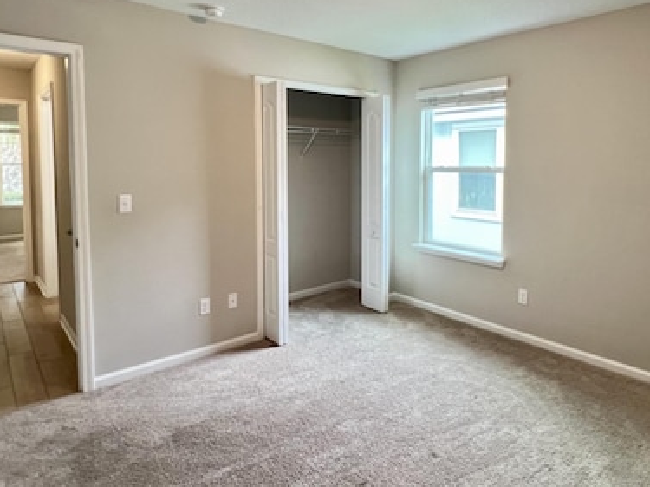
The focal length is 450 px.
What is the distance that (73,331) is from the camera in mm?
3942

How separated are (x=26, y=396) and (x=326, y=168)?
3.18 metres

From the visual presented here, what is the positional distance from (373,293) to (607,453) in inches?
98.5

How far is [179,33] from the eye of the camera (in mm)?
3105

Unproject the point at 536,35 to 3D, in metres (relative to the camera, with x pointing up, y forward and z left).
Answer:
(1.62, 3.12, -1.65)

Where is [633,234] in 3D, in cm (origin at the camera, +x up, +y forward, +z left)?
(7, 281, -209)

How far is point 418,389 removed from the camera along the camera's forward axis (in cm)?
298

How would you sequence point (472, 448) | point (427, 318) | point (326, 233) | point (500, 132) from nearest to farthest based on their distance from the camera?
point (472, 448)
point (500, 132)
point (427, 318)
point (326, 233)

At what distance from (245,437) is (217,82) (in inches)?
93.9

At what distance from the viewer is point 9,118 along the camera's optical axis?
27.3ft

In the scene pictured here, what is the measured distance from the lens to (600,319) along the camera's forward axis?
122 inches

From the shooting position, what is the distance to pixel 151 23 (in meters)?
3.00

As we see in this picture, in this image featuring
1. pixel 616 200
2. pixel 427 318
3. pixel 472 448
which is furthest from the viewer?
pixel 427 318

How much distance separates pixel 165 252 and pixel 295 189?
1821mm

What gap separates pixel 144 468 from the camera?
7.87ft

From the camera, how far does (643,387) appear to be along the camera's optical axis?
284cm

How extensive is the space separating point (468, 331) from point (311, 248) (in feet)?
6.40

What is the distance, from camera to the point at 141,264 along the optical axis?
10.7 feet

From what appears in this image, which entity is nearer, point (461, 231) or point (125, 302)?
point (125, 302)

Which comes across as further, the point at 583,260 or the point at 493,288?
the point at 493,288

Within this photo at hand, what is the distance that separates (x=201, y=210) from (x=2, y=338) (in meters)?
2.14

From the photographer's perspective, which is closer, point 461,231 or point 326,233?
point 461,231

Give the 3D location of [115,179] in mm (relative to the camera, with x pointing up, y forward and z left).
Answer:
(450, 3057, 1352)
